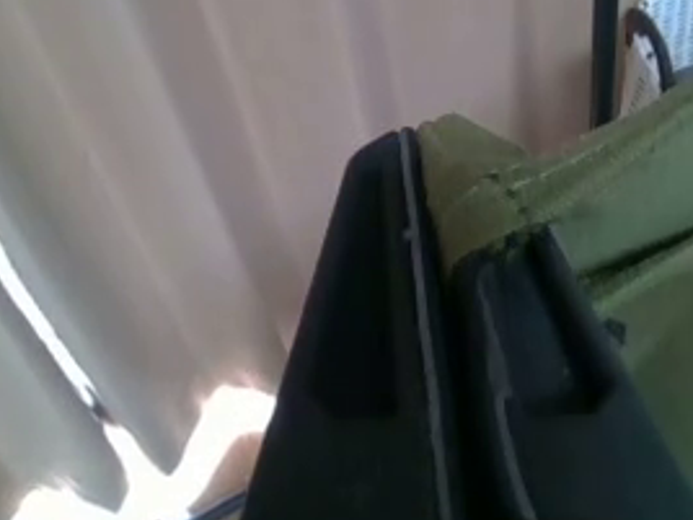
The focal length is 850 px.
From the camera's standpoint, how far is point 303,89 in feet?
2.88

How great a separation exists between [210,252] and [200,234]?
0.103ft

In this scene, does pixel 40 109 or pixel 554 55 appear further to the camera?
pixel 554 55

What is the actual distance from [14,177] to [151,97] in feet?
0.47

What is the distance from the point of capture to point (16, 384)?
930 millimetres

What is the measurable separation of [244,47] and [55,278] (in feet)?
0.98

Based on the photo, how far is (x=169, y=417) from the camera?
3.596 feet

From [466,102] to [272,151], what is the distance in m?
0.25

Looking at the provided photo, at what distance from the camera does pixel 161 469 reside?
112.0cm

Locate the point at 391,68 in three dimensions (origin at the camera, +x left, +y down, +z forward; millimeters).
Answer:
(-50, -214, 930)

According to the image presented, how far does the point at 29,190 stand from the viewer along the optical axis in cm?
79.5

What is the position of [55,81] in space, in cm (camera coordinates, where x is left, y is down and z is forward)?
(26.0, -16.1, 75.5)

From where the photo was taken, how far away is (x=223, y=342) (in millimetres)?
1069

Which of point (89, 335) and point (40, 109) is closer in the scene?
point (40, 109)

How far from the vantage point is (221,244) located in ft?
3.10

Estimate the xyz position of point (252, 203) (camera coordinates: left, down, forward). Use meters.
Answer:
(0.104, -0.065, 0.946)

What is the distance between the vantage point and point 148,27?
0.74 metres

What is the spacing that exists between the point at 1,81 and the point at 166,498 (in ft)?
2.01

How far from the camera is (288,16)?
813mm

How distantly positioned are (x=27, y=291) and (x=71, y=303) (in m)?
0.06

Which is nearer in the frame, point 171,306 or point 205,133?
point 205,133
